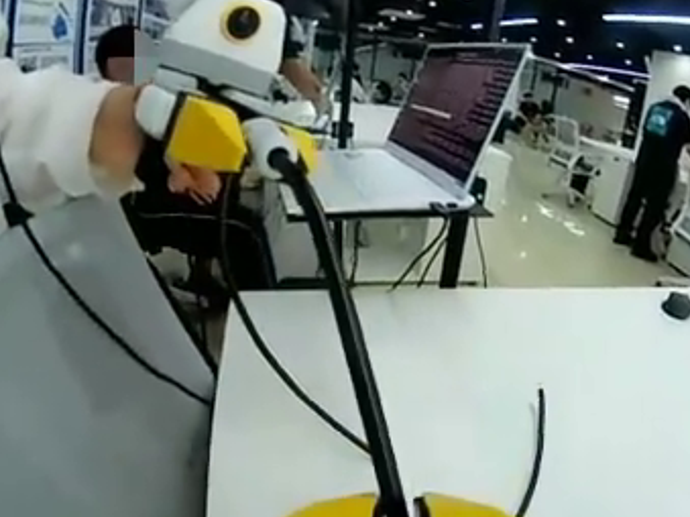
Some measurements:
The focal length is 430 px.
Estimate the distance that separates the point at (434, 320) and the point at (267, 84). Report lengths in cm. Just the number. 42.3
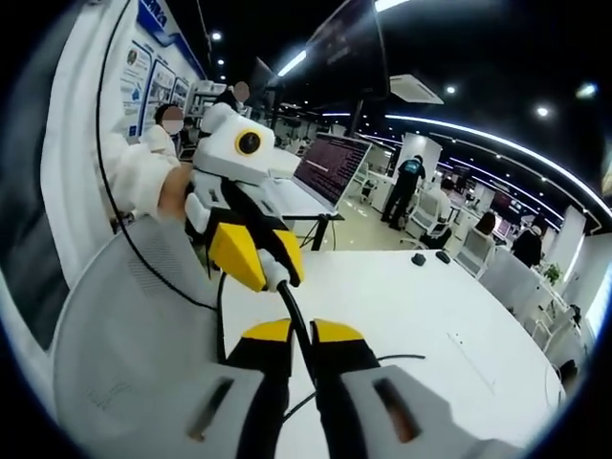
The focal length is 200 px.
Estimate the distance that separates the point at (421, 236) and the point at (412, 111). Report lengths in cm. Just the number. 333.7
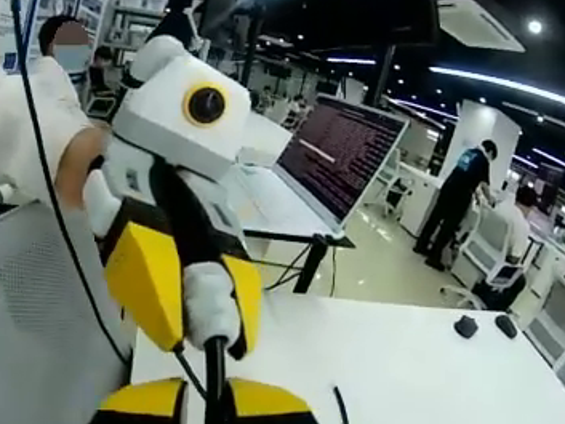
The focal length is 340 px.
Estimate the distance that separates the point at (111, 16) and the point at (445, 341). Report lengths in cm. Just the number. 452.0
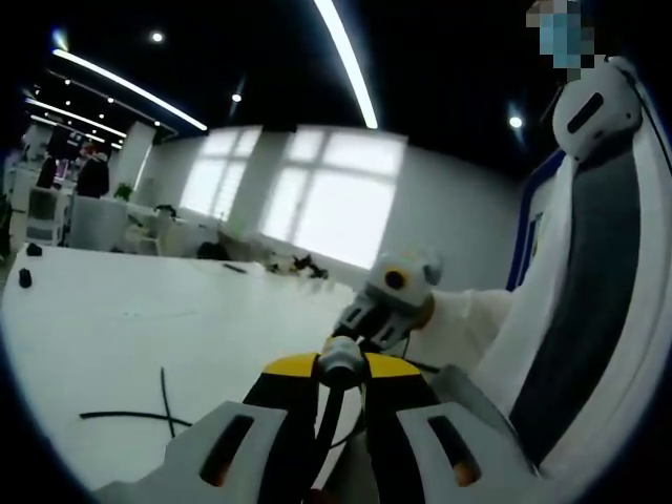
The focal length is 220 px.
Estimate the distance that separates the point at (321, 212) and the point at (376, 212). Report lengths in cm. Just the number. 64.1
